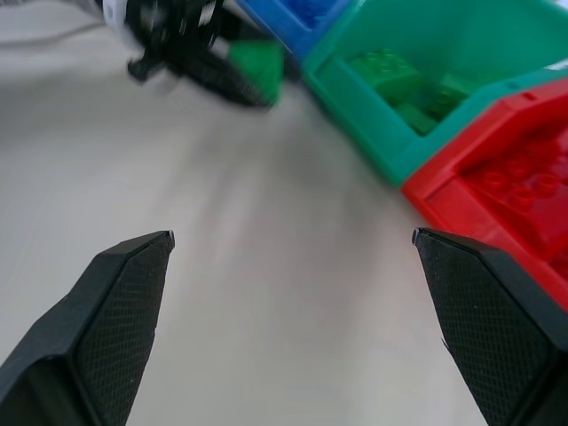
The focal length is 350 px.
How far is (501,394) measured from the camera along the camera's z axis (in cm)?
6.5

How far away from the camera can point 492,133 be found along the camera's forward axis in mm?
184

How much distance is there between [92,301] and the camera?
0.062 metres

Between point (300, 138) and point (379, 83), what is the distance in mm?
68

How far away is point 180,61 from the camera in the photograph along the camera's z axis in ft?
0.719

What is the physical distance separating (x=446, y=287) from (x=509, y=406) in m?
0.028

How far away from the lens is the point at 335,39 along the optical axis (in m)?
0.246

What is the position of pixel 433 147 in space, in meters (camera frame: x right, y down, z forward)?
(0.089, -0.037, 0.203)

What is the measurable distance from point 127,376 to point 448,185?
0.183 meters

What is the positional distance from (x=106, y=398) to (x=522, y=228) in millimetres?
199

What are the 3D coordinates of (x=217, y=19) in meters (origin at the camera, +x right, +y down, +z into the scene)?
(-0.043, -0.136, 0.246)

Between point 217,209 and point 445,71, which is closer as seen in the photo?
point 217,209

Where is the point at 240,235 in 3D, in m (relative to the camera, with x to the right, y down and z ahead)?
(-0.023, 0.014, 0.210)

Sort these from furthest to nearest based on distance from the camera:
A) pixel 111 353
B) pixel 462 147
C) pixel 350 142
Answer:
pixel 350 142
pixel 462 147
pixel 111 353

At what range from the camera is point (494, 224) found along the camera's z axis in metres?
0.181

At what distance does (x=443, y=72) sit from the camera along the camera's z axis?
31.7 centimetres

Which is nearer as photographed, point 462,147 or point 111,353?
point 111,353

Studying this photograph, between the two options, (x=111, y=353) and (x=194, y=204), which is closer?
(x=111, y=353)

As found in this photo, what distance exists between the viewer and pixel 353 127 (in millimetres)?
238

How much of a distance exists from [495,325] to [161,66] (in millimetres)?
228

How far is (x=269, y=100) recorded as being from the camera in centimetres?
22.9

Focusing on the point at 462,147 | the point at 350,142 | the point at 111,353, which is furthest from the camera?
the point at 350,142

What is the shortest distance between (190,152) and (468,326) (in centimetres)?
20.9
